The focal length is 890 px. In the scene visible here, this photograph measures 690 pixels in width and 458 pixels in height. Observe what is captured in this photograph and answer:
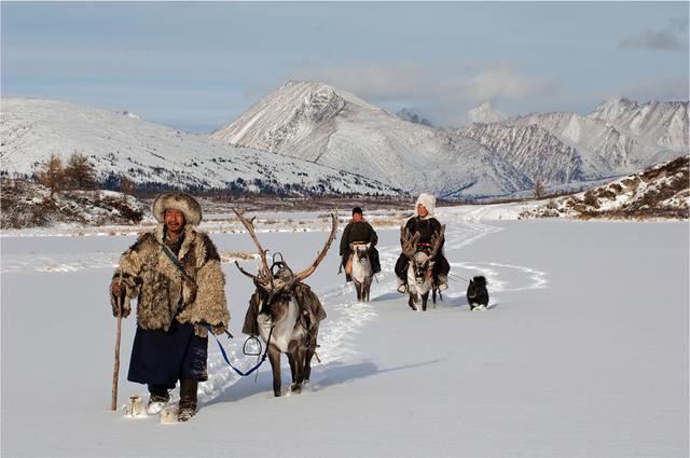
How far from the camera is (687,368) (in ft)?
33.6

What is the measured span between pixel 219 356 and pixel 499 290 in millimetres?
10431

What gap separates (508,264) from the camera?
27.8 metres

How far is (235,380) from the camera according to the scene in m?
10.1

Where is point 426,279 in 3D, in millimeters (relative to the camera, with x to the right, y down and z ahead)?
(1523, 948, 16719)

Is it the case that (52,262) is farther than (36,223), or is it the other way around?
(36,223)

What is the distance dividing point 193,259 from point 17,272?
18560mm

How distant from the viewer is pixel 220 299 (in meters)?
8.25

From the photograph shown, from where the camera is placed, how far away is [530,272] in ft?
82.1

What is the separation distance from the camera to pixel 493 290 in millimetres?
20422

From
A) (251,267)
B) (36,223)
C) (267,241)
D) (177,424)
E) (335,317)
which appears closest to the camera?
(177,424)

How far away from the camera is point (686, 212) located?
70688 mm

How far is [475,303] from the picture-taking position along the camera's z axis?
16.4 m

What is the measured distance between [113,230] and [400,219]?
26259 mm

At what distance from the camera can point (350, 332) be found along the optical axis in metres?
13.9

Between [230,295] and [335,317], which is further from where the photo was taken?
[230,295]

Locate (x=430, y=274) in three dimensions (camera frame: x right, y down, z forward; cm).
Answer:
(161, 85, 1673)

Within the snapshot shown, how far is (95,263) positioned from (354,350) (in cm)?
1817

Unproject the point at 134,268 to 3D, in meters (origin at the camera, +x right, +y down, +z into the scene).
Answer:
(-1.94, 0.37, 8.20)

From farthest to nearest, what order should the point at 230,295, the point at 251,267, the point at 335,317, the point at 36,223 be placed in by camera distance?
the point at 36,223 → the point at 251,267 → the point at 230,295 → the point at 335,317

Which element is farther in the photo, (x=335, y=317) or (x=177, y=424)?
(x=335, y=317)

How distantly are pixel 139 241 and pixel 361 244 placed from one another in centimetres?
1038

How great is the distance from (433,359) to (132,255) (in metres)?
4.61
